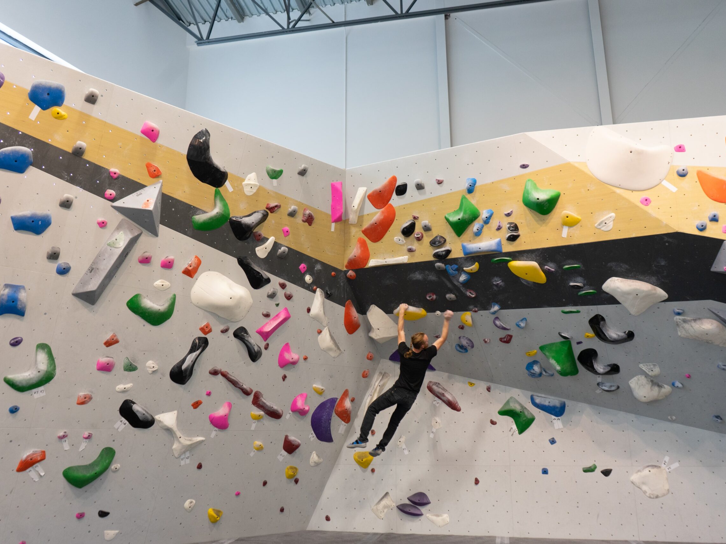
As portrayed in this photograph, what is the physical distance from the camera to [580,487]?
14.8ft

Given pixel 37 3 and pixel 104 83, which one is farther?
pixel 37 3

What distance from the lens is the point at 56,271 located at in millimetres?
3108

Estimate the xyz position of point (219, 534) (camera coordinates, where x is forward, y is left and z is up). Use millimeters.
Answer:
(4014, 1143, -2085)

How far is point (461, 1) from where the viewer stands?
7.02 metres

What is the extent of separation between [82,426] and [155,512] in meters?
0.90

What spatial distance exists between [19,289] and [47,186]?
640 millimetres

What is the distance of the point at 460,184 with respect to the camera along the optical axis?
13.9 ft

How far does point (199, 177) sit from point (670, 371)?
400 centimetres

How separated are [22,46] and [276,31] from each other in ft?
11.0

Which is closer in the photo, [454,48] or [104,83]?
[104,83]

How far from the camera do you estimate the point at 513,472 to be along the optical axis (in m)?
4.69

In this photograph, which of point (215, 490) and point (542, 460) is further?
point (542, 460)

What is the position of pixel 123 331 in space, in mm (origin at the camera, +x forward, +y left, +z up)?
(3383, 1603, -401)

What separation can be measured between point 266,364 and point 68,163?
2065 millimetres

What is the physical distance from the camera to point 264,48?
25.9 ft

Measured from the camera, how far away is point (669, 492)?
432 centimetres

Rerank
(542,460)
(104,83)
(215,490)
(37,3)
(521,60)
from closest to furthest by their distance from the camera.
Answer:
1. (104,83)
2. (215,490)
3. (542,460)
4. (37,3)
5. (521,60)

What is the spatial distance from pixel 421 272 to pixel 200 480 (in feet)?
8.11

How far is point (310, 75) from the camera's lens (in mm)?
7620

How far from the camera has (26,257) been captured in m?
3.00

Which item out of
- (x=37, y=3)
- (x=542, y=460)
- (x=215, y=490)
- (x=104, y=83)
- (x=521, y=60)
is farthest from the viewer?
(x=521, y=60)

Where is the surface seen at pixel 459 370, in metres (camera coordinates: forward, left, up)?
(5.03, -0.95, -0.97)
